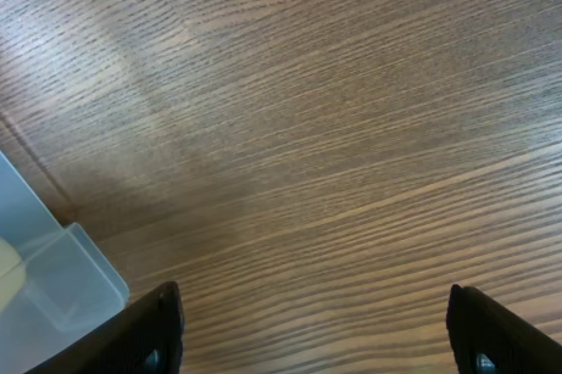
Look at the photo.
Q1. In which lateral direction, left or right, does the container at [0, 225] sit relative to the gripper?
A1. left

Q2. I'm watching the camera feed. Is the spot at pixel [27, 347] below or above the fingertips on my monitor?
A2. below

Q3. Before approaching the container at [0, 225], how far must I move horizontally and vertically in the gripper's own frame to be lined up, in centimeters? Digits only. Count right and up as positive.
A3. [-21, -7]

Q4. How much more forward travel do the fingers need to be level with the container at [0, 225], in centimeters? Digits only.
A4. 14

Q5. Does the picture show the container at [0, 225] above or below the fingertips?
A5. above

